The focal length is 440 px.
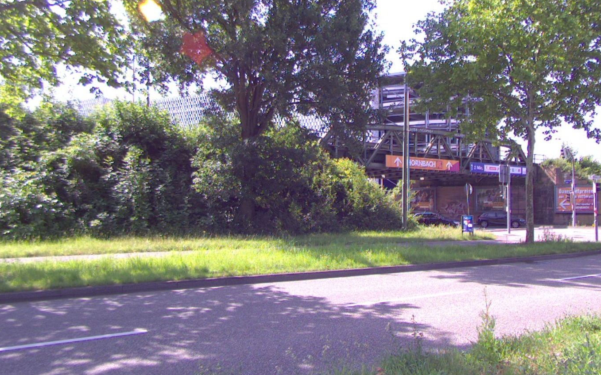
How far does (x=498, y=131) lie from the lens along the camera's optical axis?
20254mm

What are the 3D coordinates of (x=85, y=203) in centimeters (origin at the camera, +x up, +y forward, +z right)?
(-69, 1976, -950)

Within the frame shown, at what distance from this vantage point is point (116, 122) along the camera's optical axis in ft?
81.0

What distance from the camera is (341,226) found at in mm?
24745

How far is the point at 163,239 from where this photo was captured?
18167 mm

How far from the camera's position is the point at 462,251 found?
13.6 metres

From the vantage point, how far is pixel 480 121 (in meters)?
20.8

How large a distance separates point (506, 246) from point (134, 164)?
1844 cm

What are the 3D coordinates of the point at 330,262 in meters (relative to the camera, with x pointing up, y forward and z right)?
(-1.81, 10.81, 0.76)

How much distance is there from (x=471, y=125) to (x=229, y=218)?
40.4ft

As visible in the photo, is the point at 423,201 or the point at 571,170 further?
the point at 423,201

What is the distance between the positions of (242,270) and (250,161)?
1170cm

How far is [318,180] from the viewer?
27.3m

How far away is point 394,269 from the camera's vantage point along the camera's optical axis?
1131cm

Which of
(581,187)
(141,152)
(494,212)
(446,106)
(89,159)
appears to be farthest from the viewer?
(581,187)

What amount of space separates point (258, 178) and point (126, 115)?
8.25 metres

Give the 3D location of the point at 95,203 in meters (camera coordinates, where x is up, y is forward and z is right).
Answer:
(-0.74, 20.63, -9.47)

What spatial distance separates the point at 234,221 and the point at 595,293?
16901mm

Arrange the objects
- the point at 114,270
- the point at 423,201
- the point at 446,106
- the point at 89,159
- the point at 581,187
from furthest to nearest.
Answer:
the point at 423,201 → the point at 581,187 → the point at 89,159 → the point at 446,106 → the point at 114,270

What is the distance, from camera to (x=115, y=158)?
23129 mm

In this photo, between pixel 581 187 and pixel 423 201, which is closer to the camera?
pixel 581 187

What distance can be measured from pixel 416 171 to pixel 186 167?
97.1ft

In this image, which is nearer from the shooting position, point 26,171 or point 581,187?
point 26,171
